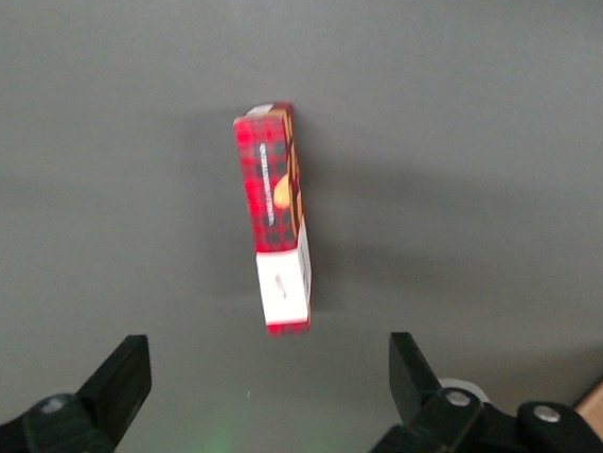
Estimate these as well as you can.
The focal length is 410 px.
I need the approach-axis distance from the fingertips to the plaid carton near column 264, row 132. I need it in centimetres. Roughly is fine. Spell it out.
Answer: nineteen centimetres
What's the left-right and up-down distance between where the gripper is pointing and the plaid carton, in centimetres? Roughly is fine. Spell it out.
Answer: left by one centimetre, then up by eight centimetres
